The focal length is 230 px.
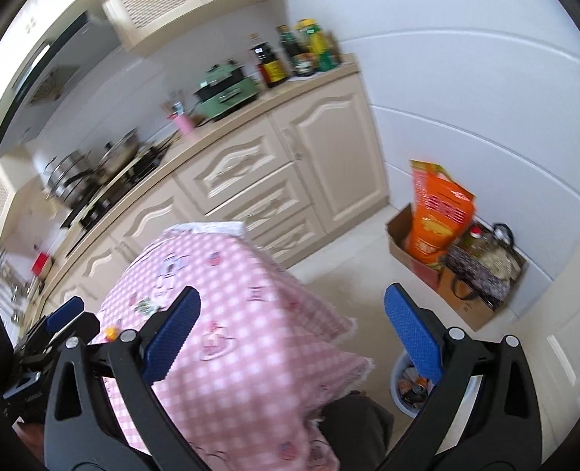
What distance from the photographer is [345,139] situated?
0.888m

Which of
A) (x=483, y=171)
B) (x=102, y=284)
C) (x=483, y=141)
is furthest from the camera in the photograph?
(x=102, y=284)

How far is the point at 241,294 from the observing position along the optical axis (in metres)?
0.286

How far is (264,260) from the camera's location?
346mm

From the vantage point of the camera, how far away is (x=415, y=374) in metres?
0.600

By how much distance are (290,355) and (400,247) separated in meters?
0.887

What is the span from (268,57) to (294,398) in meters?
1.157

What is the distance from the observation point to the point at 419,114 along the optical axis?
0.604m

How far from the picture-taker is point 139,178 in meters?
0.777

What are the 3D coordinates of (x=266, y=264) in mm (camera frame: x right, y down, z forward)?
(-33, 42, 331)

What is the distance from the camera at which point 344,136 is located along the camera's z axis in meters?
0.877

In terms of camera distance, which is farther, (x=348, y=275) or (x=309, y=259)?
(x=309, y=259)

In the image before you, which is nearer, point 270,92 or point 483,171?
point 483,171

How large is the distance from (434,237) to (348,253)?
1.576 feet

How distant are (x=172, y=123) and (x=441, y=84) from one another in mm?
1285

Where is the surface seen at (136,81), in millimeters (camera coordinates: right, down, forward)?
(-861, -833, 845)

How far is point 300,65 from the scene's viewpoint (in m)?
0.767

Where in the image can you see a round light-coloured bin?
(397, 384)

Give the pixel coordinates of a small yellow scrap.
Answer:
(111, 332)
